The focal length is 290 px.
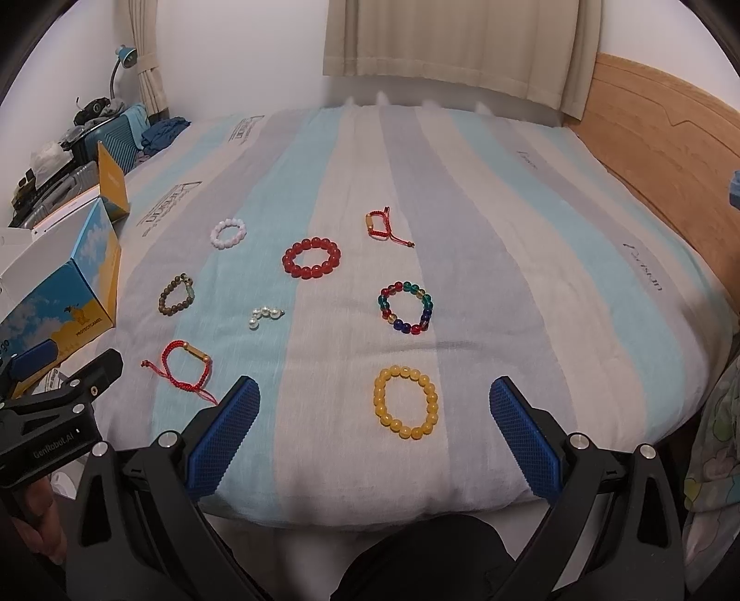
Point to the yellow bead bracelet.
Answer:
(407, 401)

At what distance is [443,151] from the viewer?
726mm

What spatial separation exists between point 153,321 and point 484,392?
1.260 ft

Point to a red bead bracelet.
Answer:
(311, 258)

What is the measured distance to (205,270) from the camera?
0.339m

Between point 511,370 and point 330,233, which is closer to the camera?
point 511,370

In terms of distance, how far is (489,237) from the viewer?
41.8 cm

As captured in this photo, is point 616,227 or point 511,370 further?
point 616,227

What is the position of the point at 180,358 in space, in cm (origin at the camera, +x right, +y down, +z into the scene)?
(-21.3, 6.1, 24.9)

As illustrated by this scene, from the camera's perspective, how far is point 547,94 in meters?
0.889

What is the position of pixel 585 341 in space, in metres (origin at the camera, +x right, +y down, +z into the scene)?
(0.261, 0.051, 0.288)

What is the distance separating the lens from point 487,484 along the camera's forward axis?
19.3 centimetres

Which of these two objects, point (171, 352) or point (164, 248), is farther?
point (164, 248)

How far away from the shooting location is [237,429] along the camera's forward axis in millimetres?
84

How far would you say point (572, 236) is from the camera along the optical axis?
449mm

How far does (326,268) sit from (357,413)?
7.04 inches

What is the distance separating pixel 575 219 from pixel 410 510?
62.6 centimetres

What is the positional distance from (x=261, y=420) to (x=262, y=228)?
300 mm

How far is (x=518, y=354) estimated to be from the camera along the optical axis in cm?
27.7
